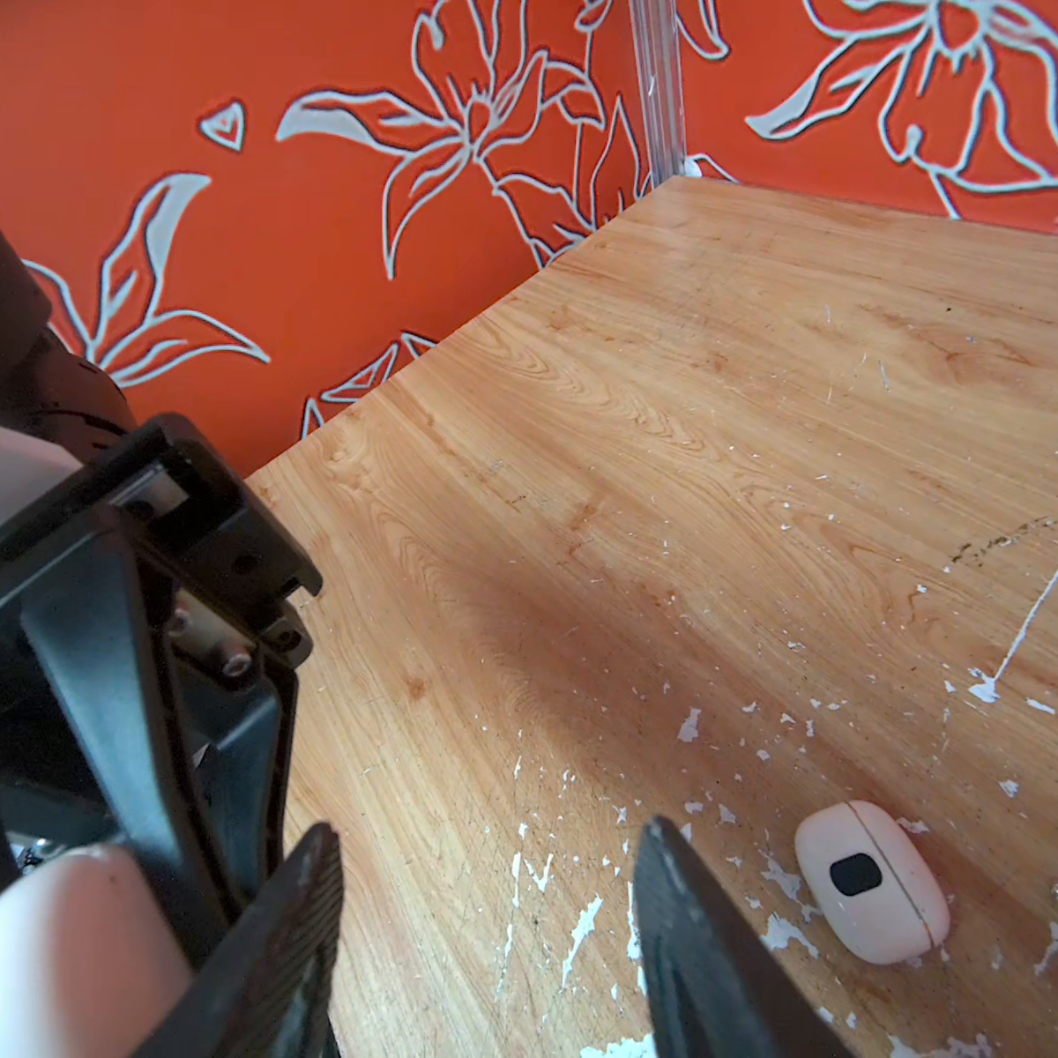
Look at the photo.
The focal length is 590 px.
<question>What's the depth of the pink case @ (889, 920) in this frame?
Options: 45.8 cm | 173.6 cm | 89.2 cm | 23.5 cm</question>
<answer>23.5 cm</answer>
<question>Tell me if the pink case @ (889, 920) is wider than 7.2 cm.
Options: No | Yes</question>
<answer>No</answer>
